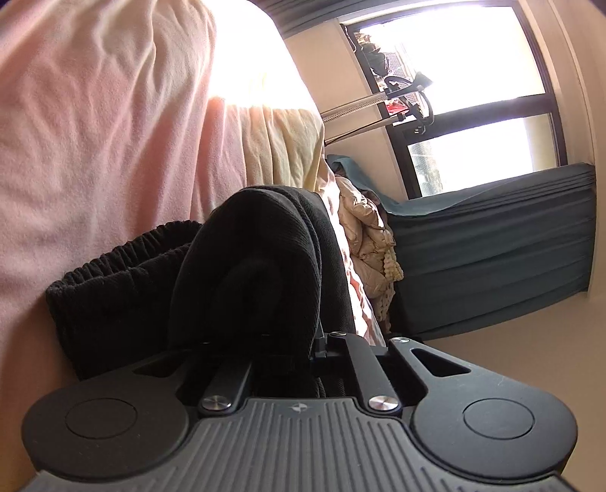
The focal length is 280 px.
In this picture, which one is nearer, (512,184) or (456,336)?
(512,184)

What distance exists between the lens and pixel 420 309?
2053 millimetres

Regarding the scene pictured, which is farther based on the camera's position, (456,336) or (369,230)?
(456,336)

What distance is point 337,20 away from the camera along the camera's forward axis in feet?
4.14

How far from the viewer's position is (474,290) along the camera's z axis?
6.135 ft

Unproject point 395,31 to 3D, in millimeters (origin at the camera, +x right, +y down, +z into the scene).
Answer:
(625, -1473, 1387)

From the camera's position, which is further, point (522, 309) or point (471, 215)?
point (522, 309)

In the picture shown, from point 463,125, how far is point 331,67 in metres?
0.95

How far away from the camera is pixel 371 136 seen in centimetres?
160.5

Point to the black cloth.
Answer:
(258,273)

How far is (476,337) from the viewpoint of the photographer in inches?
75.96

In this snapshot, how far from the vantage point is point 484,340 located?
1.85 m

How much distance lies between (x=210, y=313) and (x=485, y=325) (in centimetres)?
252.0

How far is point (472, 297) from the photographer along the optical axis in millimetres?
1909

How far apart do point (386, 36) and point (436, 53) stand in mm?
353

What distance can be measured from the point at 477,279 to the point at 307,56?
1910 mm

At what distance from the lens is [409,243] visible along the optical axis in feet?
5.89

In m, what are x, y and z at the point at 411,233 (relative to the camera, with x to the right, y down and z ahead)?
(0.716, -0.123, 1.753)
